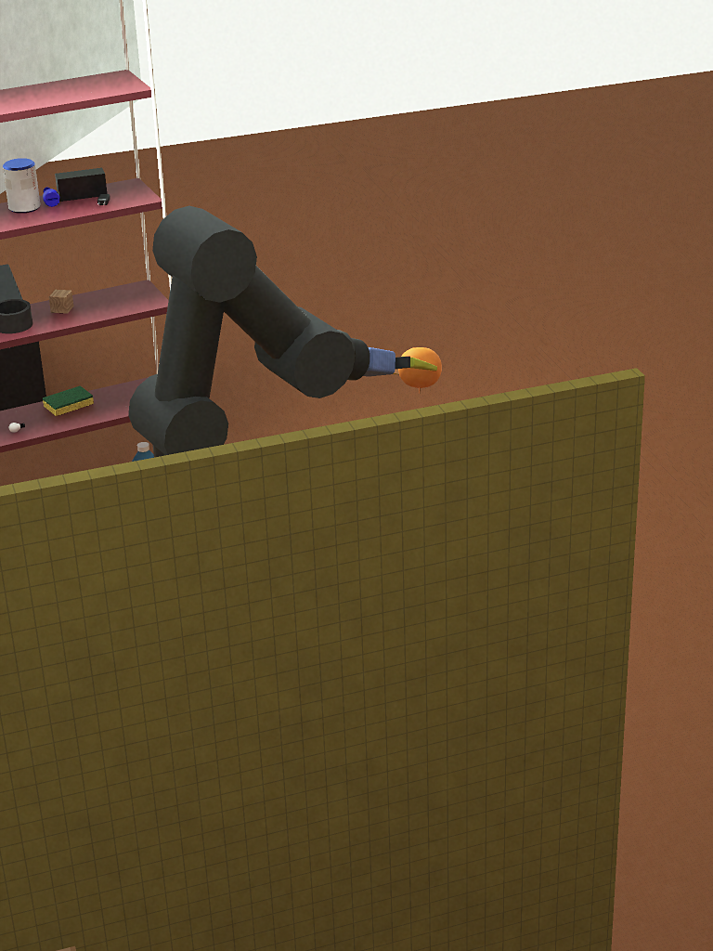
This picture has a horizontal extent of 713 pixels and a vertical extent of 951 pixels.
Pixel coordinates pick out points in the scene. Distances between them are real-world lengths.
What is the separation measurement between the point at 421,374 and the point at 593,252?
3.131m

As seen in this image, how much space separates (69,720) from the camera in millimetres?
1814

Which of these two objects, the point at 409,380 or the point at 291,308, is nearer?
the point at 291,308

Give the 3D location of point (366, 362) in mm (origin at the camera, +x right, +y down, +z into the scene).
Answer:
(15, -175, 2640)

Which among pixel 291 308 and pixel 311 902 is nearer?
pixel 311 902

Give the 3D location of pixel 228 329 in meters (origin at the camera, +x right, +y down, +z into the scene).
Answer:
(-0.398, -0.456, 5.306)

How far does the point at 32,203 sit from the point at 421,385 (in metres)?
1.538

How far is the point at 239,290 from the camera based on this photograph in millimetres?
2445

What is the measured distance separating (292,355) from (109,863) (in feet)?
2.868

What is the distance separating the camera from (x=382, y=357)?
2666 millimetres

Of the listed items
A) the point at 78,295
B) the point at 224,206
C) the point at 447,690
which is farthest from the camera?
the point at 224,206

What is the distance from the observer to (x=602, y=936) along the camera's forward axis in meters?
2.253

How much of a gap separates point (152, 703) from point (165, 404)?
2.457ft

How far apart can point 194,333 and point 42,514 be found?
0.813 meters

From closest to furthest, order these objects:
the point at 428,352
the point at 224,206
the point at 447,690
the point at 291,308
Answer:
the point at 447,690
the point at 291,308
the point at 428,352
the point at 224,206

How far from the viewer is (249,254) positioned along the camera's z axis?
2.430m

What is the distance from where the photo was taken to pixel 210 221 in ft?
7.946

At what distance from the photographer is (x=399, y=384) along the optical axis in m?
4.938

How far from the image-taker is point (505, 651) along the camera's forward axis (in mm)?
1964

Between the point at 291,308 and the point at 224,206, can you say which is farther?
the point at 224,206

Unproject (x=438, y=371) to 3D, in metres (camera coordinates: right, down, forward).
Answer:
(0.133, -0.170, 2.764)

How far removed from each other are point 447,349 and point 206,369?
8.832 ft

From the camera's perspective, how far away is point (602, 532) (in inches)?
75.86
